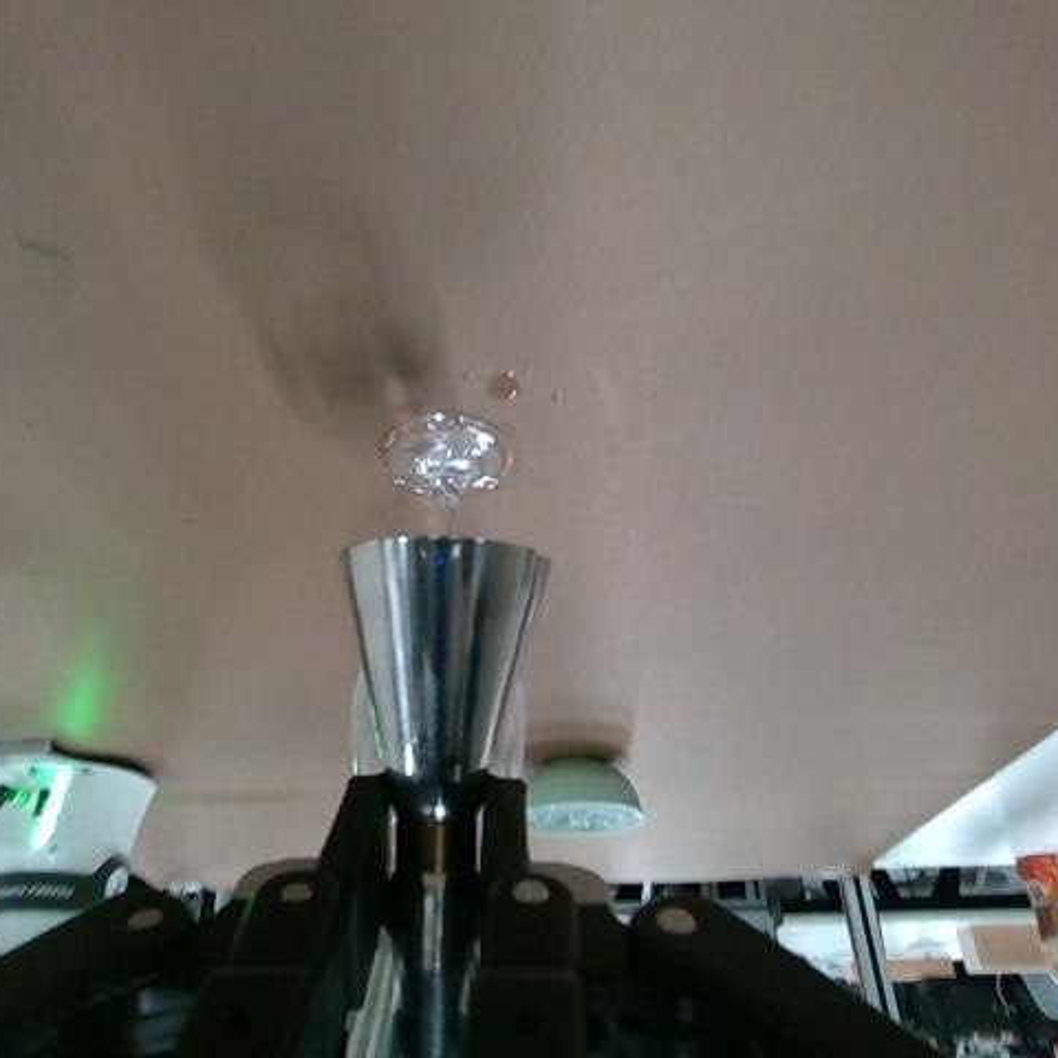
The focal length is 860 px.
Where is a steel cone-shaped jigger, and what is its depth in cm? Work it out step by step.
Pixel: (444, 607)
Endpoints: (446, 538), (446, 821)
Apparent span = 821 - 538 = 283 px
Physical span ~ 5.0 cm
Distance = focal length * physical span / apparent span = 860 * 5.0 / 283 = 15.2 cm
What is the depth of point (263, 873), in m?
0.128
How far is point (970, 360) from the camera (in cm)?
39.1
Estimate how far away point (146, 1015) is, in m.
0.107
